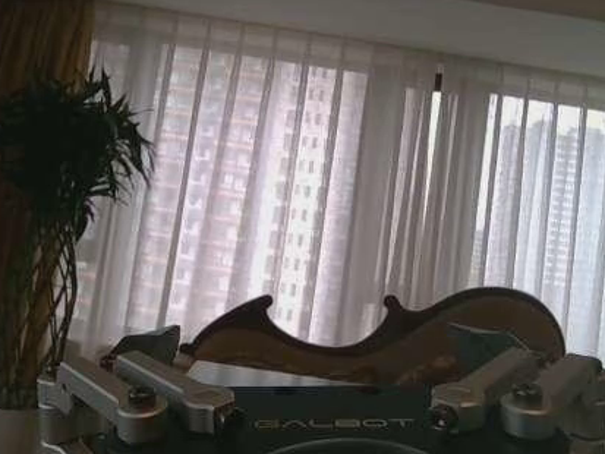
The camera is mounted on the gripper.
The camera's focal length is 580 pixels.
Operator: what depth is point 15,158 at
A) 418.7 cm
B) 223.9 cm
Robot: B)
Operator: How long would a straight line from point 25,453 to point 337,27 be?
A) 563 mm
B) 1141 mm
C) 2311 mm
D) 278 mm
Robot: C)
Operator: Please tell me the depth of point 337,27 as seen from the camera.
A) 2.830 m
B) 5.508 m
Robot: A)
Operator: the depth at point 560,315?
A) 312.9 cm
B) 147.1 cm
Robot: A)
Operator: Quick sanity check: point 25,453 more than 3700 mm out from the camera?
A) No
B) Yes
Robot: A)
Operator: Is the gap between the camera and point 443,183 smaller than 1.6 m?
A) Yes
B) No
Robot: B)
